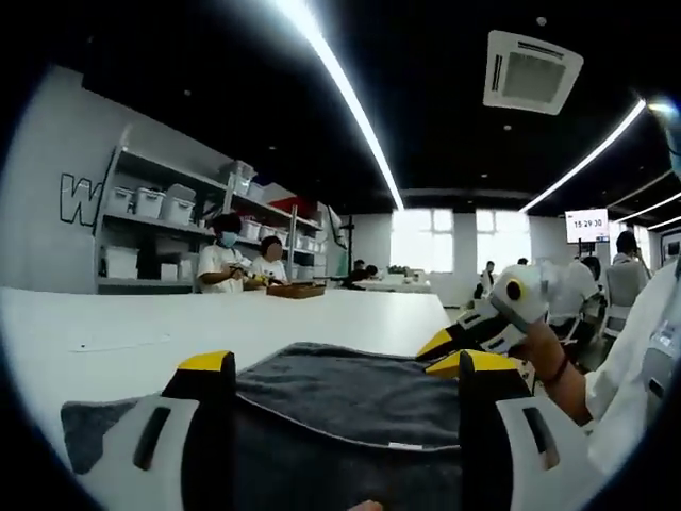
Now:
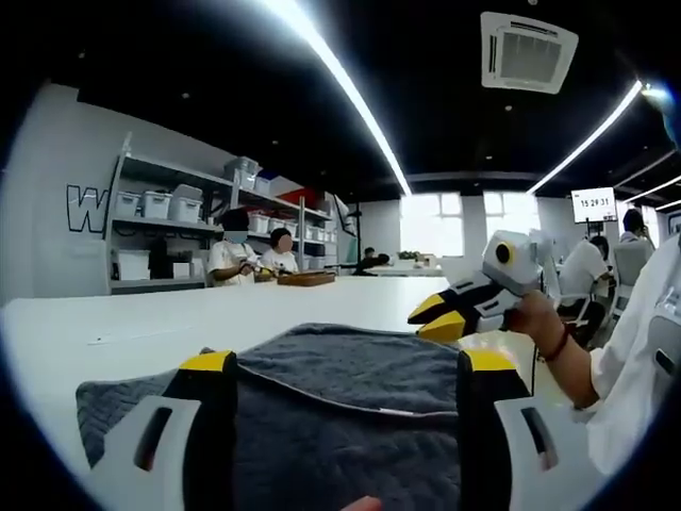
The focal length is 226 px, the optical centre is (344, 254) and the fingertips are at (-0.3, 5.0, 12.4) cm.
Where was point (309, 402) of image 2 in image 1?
[309, 436]
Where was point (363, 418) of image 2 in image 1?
[369, 452]
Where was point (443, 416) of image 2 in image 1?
[451, 449]
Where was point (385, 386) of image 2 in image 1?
[388, 417]
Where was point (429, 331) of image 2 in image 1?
[437, 371]
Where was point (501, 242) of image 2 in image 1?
[513, 279]
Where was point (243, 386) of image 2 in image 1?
[239, 416]
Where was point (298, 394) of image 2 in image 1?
[298, 427]
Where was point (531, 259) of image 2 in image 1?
[540, 297]
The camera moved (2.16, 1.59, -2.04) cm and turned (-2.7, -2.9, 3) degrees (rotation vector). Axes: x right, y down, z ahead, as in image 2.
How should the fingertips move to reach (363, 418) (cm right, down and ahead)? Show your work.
Match in image 1: (369, 452)
Lens distortion: too large to triangulate
Depth ~ 15.6 cm
Right of the camera ~ 1.6 cm
Down from the camera ~ 14.1 cm
Offset = (right, down, depth) - fingertips = (1.6, 14.1, 15.6) - (-0.3, 5.0, 12.4) = (1.9, 9.1, 3.2) cm
If I closed now, would that point be between the fingertips? no
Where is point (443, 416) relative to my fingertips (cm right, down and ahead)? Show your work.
Match in image 1: (451, 449)
Lens distortion: too large to triangulate
Depth ~ 13.6 cm
Right of the camera ~ 8.1 cm
Down from the camera ~ 13.3 cm
Offset = (right, down, depth) - fingertips = (8.1, 13.3, 13.6) - (-0.3, 5.0, 12.4) = (8.4, 8.3, 1.2) cm
If I closed now, would that point be between the fingertips? no
